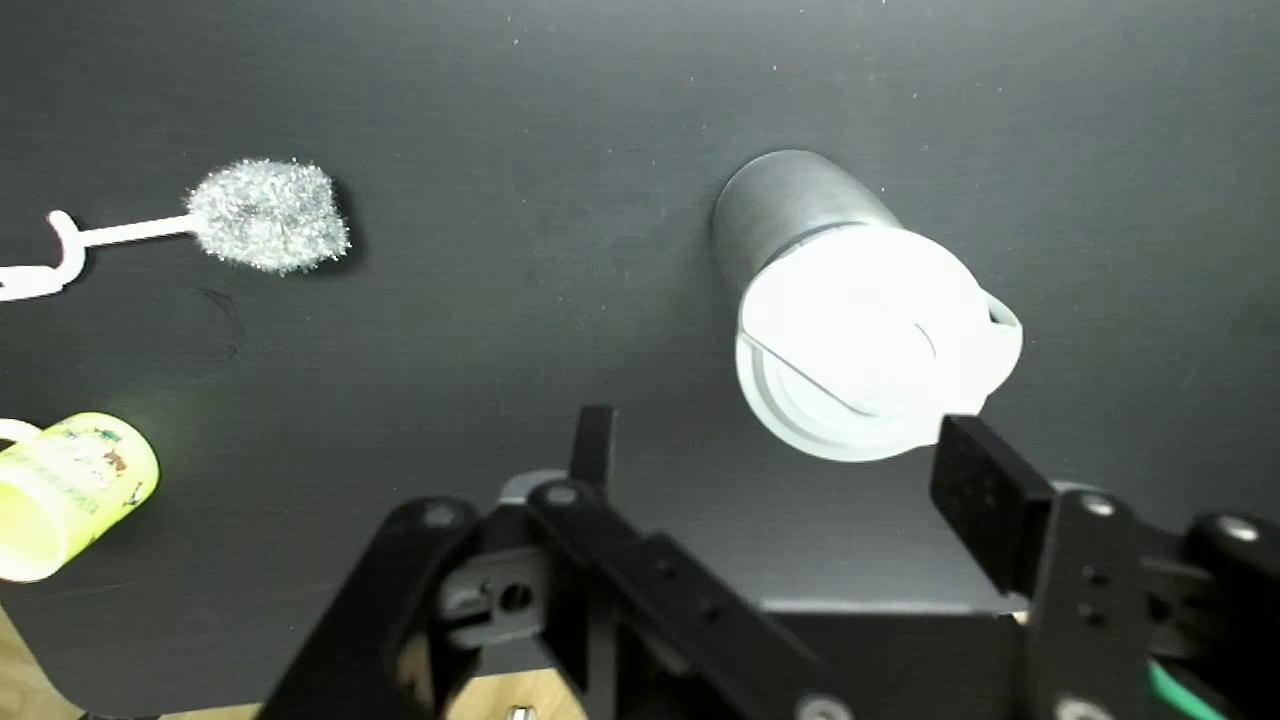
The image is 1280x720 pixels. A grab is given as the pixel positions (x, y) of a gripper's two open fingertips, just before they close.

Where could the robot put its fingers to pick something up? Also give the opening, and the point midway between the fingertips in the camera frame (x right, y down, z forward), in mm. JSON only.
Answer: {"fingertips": [[258, 144], [280, 275]], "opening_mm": 83, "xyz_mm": [-240, -97, 470]}

